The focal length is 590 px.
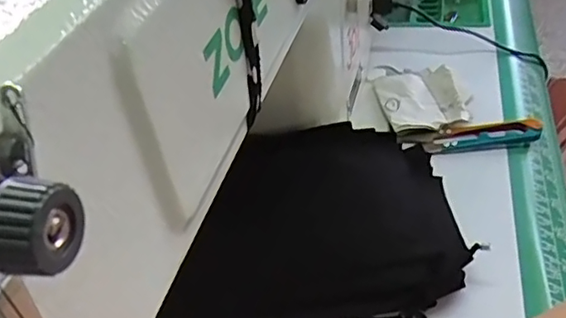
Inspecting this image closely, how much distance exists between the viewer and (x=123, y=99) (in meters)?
0.141

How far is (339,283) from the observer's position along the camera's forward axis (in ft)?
1.031

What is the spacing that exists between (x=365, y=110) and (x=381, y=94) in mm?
17

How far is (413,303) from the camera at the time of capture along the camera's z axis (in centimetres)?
30.8

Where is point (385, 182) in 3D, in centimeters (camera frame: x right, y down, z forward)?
(5.7, 1.3, 33.2)

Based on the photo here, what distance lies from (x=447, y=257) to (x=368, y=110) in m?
0.172

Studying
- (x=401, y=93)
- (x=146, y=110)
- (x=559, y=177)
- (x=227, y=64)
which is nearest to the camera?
(x=146, y=110)

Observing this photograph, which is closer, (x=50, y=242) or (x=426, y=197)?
(x=50, y=242)

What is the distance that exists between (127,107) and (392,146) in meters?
0.228

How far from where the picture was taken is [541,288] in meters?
0.316

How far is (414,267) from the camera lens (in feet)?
1.026

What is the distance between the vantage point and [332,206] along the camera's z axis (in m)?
0.323

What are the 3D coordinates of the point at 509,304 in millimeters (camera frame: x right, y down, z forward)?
(118, 76, 310)

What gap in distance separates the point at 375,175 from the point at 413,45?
22.9 cm

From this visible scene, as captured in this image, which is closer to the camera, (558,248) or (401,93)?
(558,248)

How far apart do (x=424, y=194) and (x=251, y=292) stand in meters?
0.112

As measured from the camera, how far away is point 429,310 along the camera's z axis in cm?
30.7

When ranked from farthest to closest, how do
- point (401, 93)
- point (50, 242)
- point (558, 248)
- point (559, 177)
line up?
point (401, 93) → point (559, 177) → point (558, 248) → point (50, 242)

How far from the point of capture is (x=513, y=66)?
0.499 m

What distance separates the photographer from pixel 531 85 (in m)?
0.480

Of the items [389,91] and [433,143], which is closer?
[433,143]

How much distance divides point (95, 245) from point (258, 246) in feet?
0.628

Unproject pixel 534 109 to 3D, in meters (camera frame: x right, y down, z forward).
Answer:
(0.192, -0.038, 0.452)
